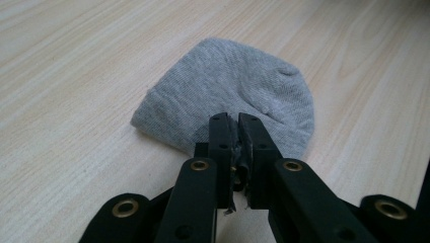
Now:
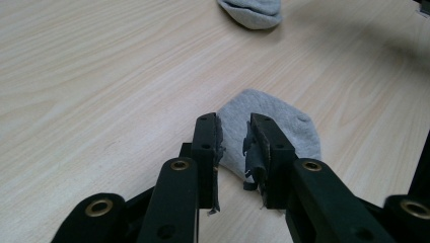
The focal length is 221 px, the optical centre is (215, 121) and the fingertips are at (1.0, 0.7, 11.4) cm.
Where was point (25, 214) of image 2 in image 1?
out of view
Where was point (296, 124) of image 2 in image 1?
[277, 81]
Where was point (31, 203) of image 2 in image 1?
out of view
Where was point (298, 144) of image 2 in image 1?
[282, 108]
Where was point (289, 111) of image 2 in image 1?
[267, 64]
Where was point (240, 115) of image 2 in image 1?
[197, 78]
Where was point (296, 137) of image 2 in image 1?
[279, 99]
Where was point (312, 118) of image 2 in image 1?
[302, 71]
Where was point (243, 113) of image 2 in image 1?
[201, 75]
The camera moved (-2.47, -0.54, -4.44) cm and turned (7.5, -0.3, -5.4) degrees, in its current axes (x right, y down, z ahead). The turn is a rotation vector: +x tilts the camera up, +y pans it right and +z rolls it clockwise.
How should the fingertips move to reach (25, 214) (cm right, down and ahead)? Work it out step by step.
Same point in image 1: out of view, so can't triangulate
Depth by eye ≈ 12.4 cm
Right of the camera = (x - centre x) * depth / focal length = (25 - 215) * 12.4 / 221 = -10.7 cm
Down from the camera = (y - centre y) * depth / focal length = (214 - 121) * 12.4 / 221 = 5.2 cm
From the fingertips = (right, down, depth) - fingertips = (-10.7, 5.2, 12.4) - (1.0, 0.7, 11.4) = (-11.7, 4.5, 1.0) cm
Between the fingers? no
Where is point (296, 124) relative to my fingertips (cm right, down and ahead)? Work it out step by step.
Same point in image 1: (277, 81)
Lens distortion: small
Without the rotation = (277, 81) rotated by (-7.5, 0.3, 5.4) degrees = (280, 116)
Parallax in x = 280 - 296 = -16 px
Pixels from centre = 280 - 215 = 65 px
Depth = (focal length * move right - pixels from centre * move ahead) / parallax = (221 * (-2.47) - 65 * (-4.44)) / (-16) = (-545.87 - (-288.6)) / (-16) = -257.27 / (-16) = 16.1 cm
Right of the camera = (x - centre x) * depth / focal length = (296 - 215) * 16.1 / 221 = 5.9 cm
Down from the camera = (y - centre y) * depth / focal length = (124 - 121) * 16.1 / 221 = 0.2 cm
From the fingertips = (right, down, depth) - fingertips = (5.9, 0.2, 16.1) - (1.0, 0.7, 11.4) = (4.9, -0.5, 4.7) cm
Between the fingers? no
